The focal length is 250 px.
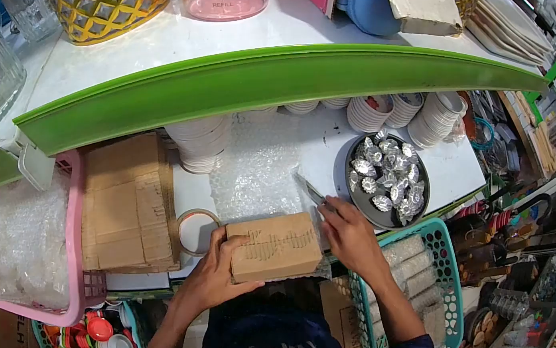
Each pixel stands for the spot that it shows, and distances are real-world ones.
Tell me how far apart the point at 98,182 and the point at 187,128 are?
17.2 cm

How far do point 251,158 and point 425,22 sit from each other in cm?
36.6

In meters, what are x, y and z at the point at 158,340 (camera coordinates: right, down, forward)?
(-0.187, 0.287, 0.303)

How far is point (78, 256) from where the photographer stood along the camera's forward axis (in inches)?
10.01

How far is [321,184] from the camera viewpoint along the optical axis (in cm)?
48.5

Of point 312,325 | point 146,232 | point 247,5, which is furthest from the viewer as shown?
point 312,325

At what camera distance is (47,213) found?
25.2 centimetres

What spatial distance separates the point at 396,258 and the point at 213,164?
0.55 metres

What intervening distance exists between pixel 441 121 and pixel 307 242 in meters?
0.41

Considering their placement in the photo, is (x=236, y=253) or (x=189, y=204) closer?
(x=236, y=253)

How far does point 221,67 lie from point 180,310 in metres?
0.35

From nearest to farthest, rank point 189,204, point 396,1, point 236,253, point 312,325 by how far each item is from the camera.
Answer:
1. point 396,1
2. point 236,253
3. point 189,204
4. point 312,325

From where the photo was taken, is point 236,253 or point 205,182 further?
point 205,182

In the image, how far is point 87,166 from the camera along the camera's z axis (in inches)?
13.01

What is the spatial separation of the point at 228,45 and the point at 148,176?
0.862 feet

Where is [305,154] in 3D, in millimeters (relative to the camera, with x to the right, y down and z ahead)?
(58, -39, 509)

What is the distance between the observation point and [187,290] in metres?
0.32

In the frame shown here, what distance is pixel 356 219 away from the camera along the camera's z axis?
39.4cm

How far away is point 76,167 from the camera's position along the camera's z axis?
0.994ft

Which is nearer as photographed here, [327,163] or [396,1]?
[396,1]

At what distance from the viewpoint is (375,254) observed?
1.211 feet

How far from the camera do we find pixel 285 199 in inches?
18.08

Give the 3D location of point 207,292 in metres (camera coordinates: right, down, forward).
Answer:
(-0.097, 0.175, 0.317)
